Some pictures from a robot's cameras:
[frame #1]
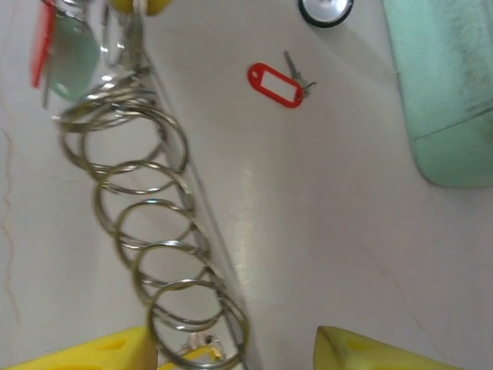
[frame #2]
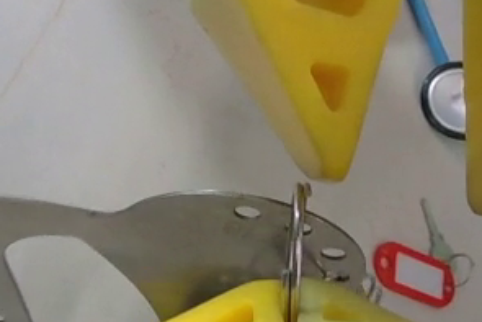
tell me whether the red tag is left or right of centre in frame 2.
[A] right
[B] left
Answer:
A
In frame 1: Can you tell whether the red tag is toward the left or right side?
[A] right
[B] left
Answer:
B
